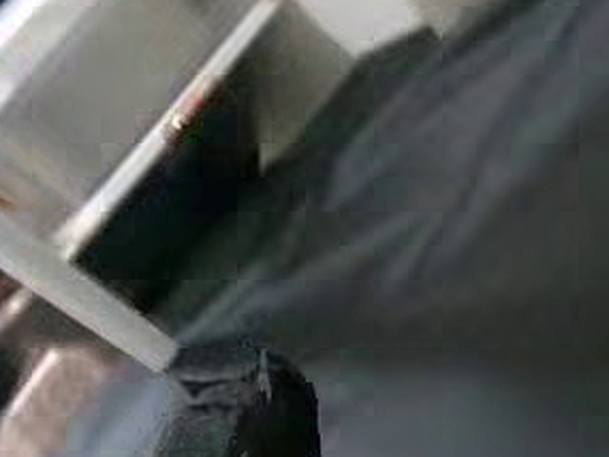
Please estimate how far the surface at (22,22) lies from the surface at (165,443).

Just about 77.4cm.

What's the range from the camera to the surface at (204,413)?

8.3cm or so.

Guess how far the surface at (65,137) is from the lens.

Depth: 81.2cm.

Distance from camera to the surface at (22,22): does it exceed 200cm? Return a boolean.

false

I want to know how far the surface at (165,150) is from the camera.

Roughly 84.8cm from the viewpoint.

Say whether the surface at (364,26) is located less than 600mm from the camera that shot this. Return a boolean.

false

